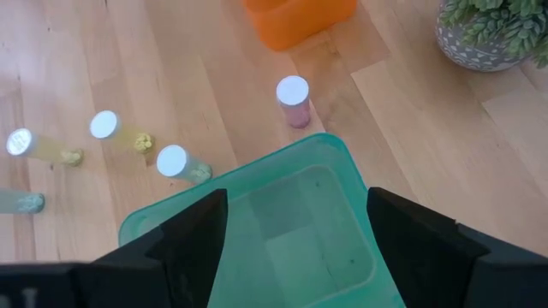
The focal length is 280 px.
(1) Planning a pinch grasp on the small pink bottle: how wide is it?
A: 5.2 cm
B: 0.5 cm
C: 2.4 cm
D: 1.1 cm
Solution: C
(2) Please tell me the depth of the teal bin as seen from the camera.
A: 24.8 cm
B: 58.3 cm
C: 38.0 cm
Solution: A
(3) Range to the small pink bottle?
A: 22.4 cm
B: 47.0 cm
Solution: A
